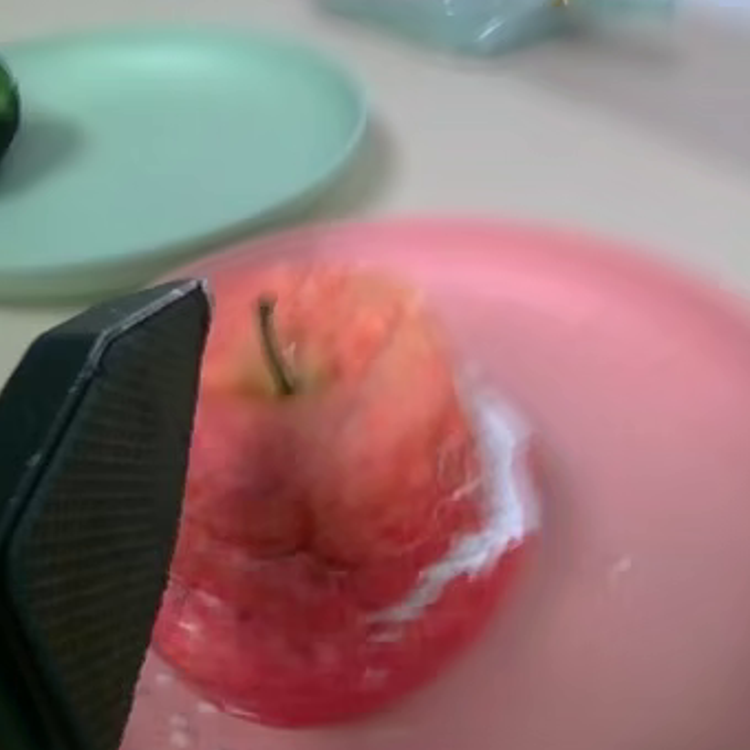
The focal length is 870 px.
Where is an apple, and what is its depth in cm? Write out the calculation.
Location: (360, 508)
Opposite edges: (318, 723), (398, 280)
Size in pixels = √((398 - 318)² + (723 - 280)²) = 450 px
True size ≈ 7.9 cm
Depth = focal length × true size / size in pixels = 870 × 7.9 / 450 = 15.3 cm
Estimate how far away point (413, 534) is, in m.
0.150
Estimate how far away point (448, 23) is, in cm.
47.9
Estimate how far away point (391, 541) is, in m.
0.148
